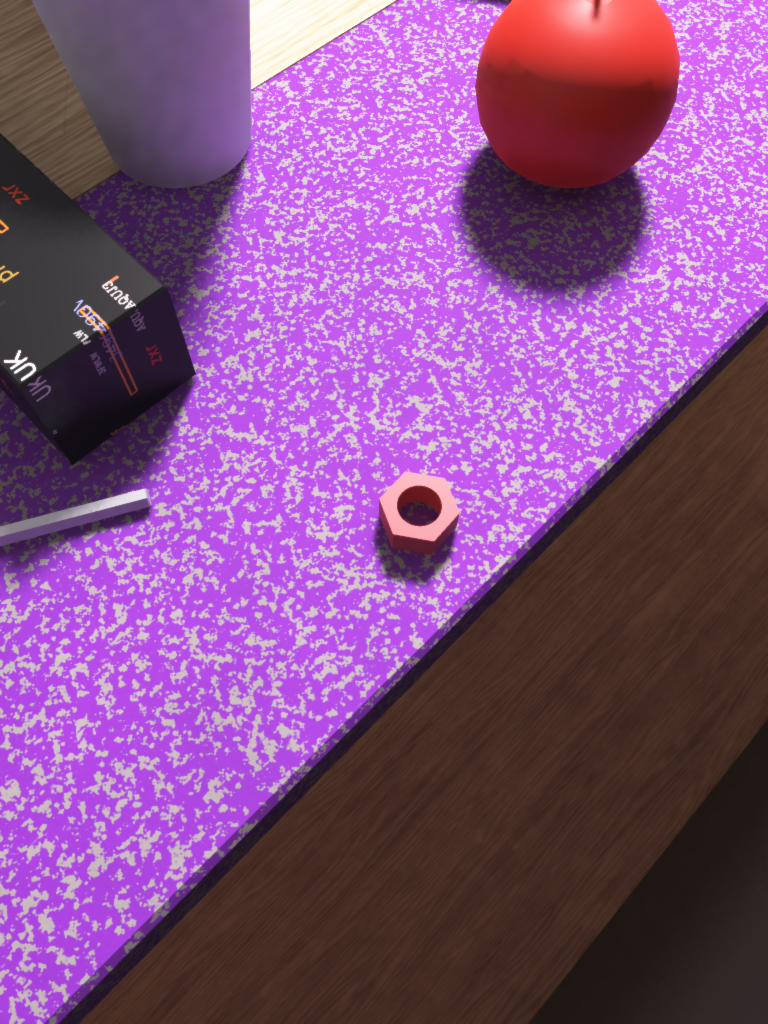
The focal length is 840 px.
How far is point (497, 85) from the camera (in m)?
0.26
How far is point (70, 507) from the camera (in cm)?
23.8
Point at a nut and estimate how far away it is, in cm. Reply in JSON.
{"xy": [419, 493], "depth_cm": 23.5}
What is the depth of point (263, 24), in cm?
32.4
